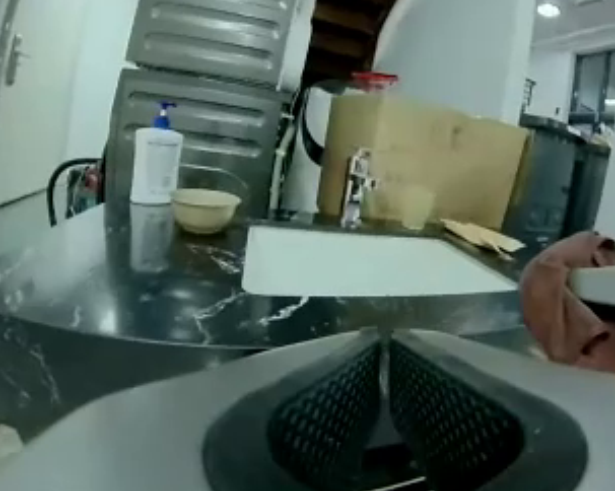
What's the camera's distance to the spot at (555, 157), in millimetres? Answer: Approximately 1143 mm
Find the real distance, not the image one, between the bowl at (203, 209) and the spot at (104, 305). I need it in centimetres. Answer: Approximately 23.2 cm
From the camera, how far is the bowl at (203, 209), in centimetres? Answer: Approximately 47.4 cm
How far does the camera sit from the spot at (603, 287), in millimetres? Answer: Approximately 167 mm
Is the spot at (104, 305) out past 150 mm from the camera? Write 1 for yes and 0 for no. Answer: 1
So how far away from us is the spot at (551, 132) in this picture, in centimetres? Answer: Approximately 107.2 cm
